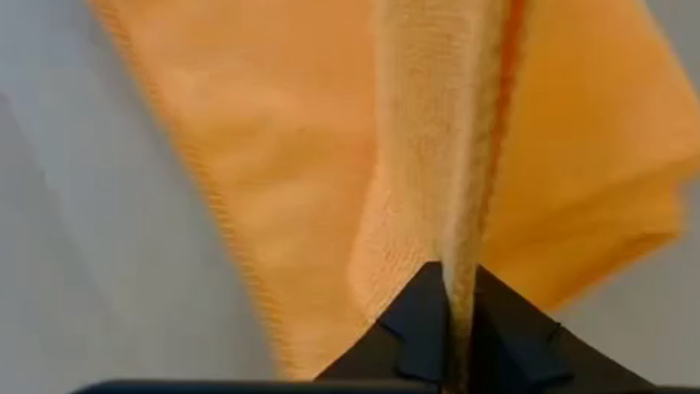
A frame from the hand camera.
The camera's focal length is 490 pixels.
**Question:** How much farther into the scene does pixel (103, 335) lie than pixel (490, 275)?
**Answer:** By about 2.9 inches.

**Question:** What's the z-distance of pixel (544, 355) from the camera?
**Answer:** About 2.4 inches from the camera.

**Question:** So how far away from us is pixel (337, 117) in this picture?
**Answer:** The depth is 6.3 inches.

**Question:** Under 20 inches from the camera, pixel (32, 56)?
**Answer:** Yep

